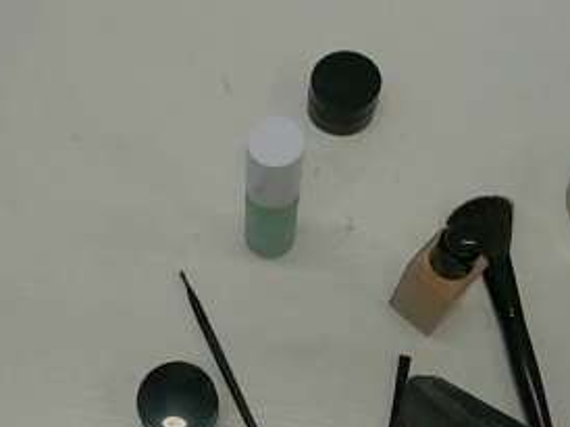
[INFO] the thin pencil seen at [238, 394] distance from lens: 46.8 cm.
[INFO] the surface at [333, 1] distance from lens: 60.2 cm.
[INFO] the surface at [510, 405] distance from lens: 47.6 cm.
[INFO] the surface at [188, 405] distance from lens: 43.6 cm.
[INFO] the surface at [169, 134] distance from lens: 54.8 cm.
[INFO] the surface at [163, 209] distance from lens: 52.3 cm.
